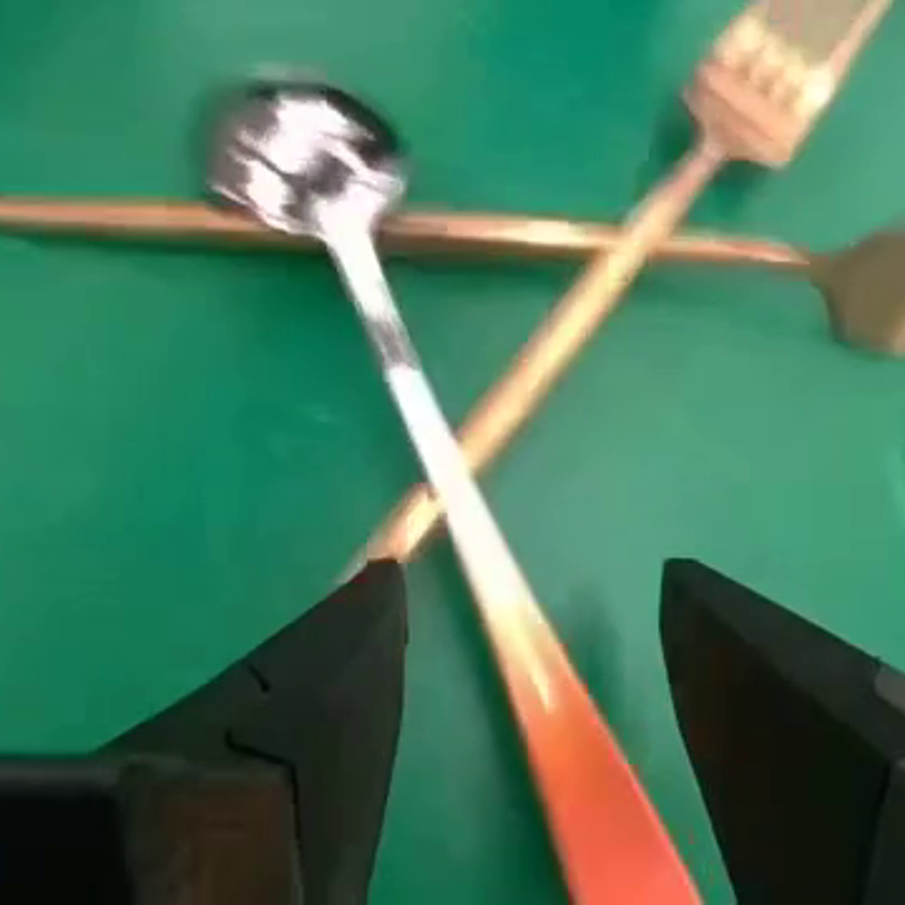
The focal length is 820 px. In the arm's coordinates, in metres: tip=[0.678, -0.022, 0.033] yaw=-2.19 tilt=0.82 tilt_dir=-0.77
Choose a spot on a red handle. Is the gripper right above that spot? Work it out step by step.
Red handle: at (589, 778)
Where the gripper would land: (539, 594)
Offset right in the picture ≈ 0.005 m
Offset up in the picture ≈ -0.022 m
Picture right, in the arm's axes = (cos(yaw), sin(yaw)) = (cos(-2.19), sin(-2.19)) = (-0.580, -0.814)
Picture up, in the arm's axes = (-sin(yaw), cos(yaw)) = (0.814, -0.580)
Move = offset right * picture right + offset up * picture up = 0.005 * (-0.580, -0.814) + (-0.022) * (0.814, -0.580) = (-0.021, 0.009) m
Target = tip + move = (0.678, -0.022) + (-0.021, 0.009) = (0.657, -0.013) m
Length of the move = sqrt((-0.021)^2 + 0.009^2) = 0.023 m
Lined up (within 0.02 m)? 0.023 >= 0.02, so no
